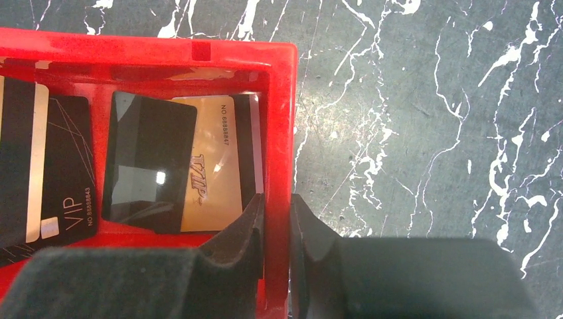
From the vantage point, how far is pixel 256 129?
0.588ft

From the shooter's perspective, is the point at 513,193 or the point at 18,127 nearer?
the point at 18,127

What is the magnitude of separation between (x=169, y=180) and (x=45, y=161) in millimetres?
66

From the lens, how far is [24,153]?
0.147 metres

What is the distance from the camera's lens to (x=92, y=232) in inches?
7.35

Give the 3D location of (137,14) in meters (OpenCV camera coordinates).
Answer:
(-0.088, -0.091, 0.175)

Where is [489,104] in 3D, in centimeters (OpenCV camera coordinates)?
(14.5, -4.1, 19.9)

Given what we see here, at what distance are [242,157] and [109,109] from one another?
0.087 metres

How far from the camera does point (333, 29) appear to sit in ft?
0.604

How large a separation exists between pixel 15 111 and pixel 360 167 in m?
0.199

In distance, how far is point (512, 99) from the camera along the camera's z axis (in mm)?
200

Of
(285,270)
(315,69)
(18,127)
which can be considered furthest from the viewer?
(315,69)

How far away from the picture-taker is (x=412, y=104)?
0.196 m

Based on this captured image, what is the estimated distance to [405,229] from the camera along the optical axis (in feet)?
0.689

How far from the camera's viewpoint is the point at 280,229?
0.390ft

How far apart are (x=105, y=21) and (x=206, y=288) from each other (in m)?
0.195

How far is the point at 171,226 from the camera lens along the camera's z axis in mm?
190

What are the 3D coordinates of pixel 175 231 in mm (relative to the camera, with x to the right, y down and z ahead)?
(-71, 46, 191)

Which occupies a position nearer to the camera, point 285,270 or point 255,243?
point 255,243

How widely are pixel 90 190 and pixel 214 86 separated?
0.105 m

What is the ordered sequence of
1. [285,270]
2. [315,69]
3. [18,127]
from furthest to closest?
1. [315,69]
2. [18,127]
3. [285,270]

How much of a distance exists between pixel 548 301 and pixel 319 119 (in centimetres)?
23.8

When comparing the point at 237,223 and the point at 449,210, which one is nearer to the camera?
the point at 237,223
